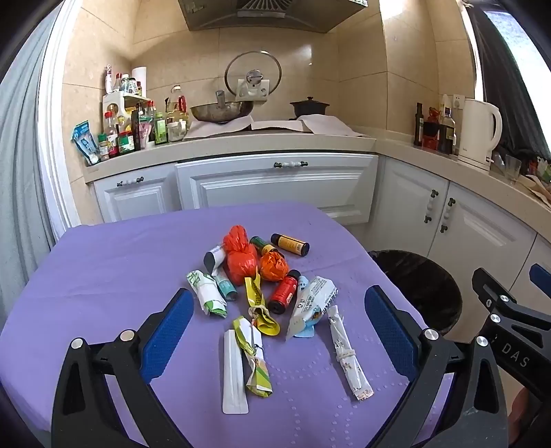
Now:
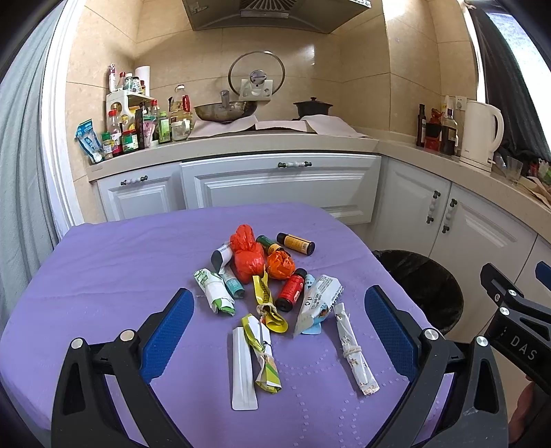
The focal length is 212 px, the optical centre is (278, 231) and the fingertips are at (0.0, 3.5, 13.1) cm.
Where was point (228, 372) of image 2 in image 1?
[219, 375]
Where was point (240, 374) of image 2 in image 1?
[231, 377]
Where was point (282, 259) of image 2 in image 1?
[275, 261]
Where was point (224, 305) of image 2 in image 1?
[216, 307]
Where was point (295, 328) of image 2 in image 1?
[288, 331]
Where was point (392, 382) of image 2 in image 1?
[387, 386]
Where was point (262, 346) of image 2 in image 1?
[253, 349]
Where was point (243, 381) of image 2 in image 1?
[234, 385]
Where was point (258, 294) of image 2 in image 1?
[250, 296]
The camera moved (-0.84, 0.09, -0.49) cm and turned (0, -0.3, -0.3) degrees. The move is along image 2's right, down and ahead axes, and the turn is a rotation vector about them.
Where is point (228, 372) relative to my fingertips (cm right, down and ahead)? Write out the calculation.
In image 1: (219, 375)
Lens distortion: too large to triangulate
Depth by eye ≈ 17.7 cm
Right of the camera ≈ -5.1 cm
Down from the camera ≈ 14.4 cm
From the fingertips = (right, down, depth) - fingertips = (-5.1, 14.4, 17.7) - (0.0, 3.5, 13.1) = (-5.1, 10.9, 4.6) cm
Between the fingers? no
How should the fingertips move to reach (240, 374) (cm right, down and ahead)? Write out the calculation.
In image 1: (231, 377)
Lens distortion: too large to triangulate
Depth by eye ≈ 17.1 cm
Right of the camera ≈ -3.7 cm
Down from the camera ≈ 14.0 cm
From the fingertips = (right, down, depth) - fingertips = (-3.7, 14.0, 17.1) - (0.0, 3.5, 13.1) = (-3.7, 10.5, 4.0) cm
Between the fingers? no
